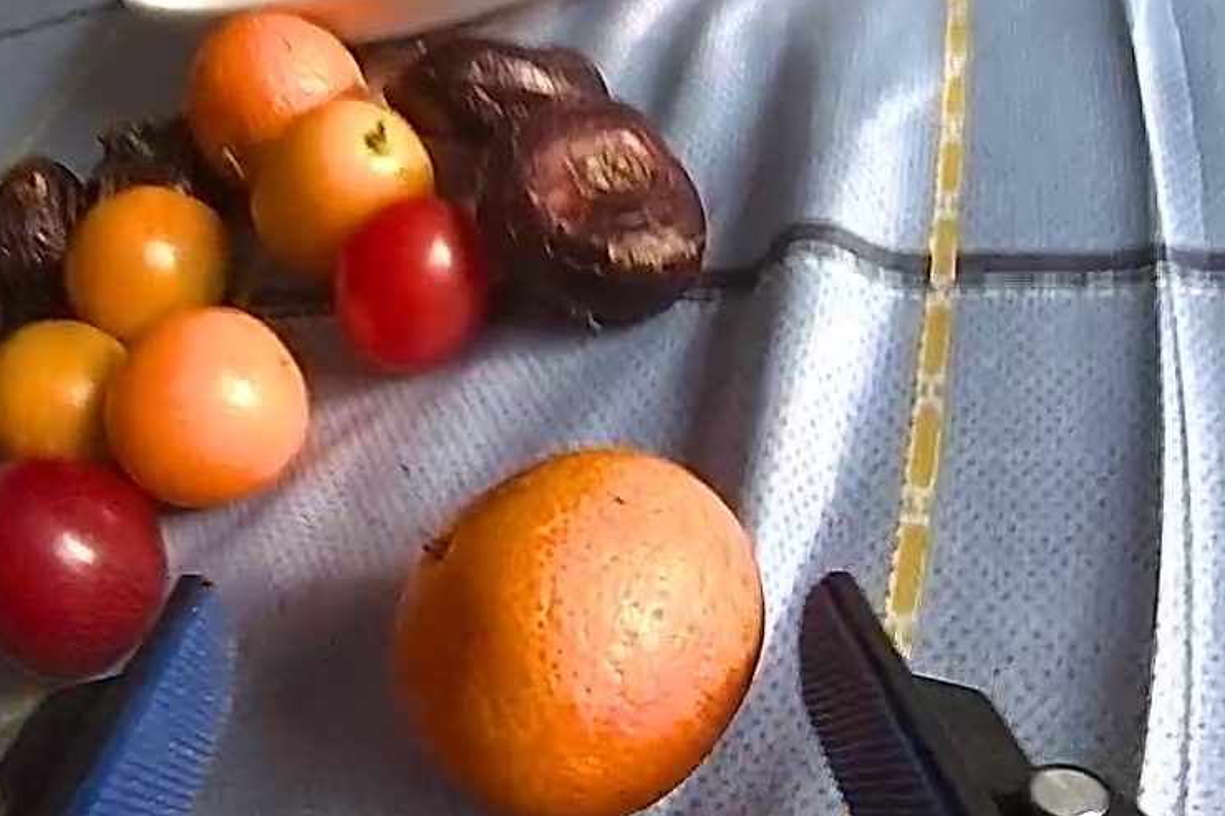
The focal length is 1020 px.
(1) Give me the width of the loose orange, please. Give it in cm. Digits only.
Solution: 4.4
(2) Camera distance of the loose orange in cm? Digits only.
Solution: 10.3
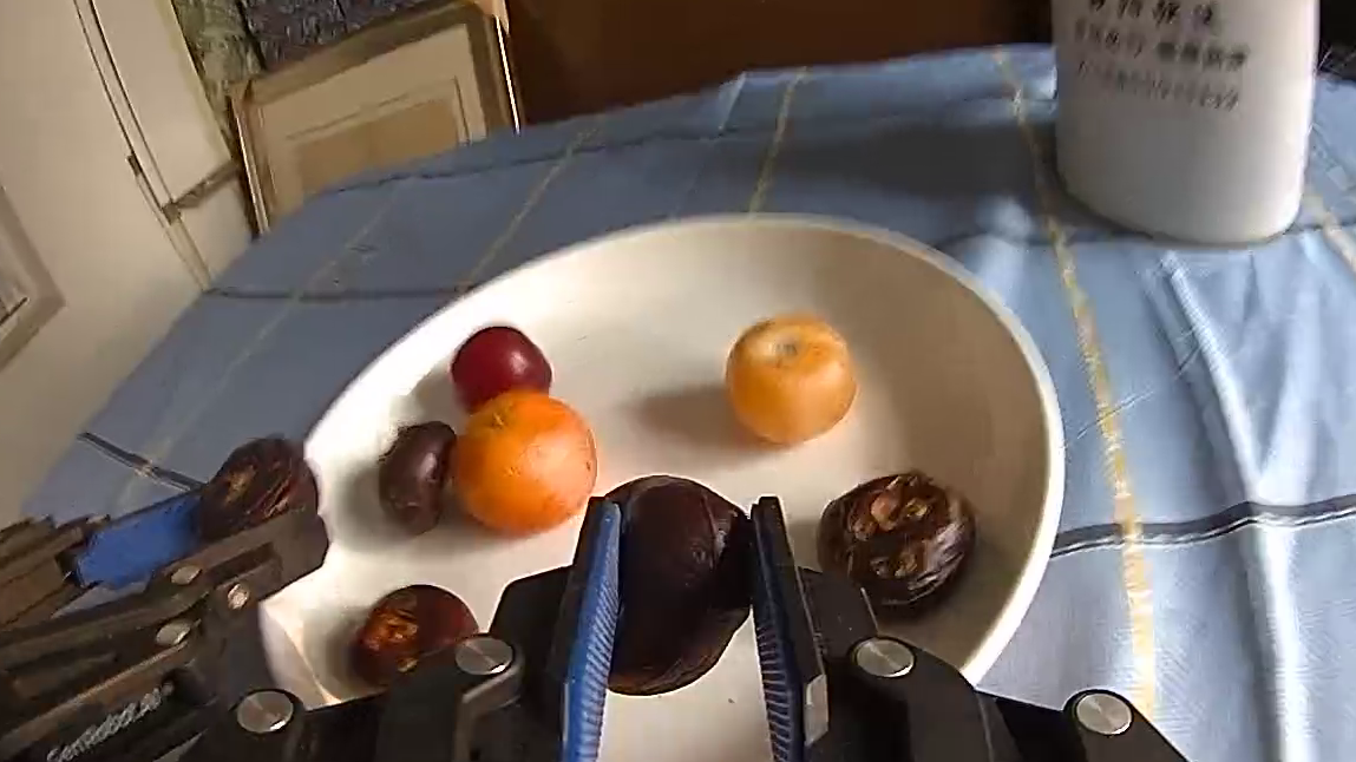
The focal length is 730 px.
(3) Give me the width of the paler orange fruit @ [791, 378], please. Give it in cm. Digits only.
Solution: 4.1
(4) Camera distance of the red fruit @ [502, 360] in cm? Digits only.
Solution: 26.0
